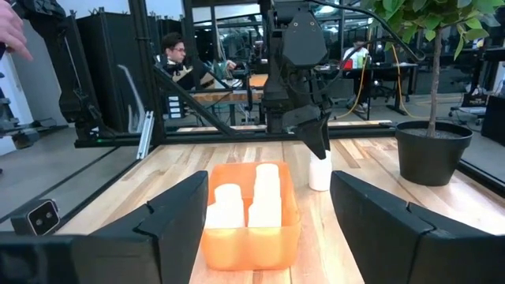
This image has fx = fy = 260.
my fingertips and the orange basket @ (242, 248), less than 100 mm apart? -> no
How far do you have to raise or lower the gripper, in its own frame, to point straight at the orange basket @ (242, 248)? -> down by 153 mm
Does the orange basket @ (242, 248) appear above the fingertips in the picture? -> no
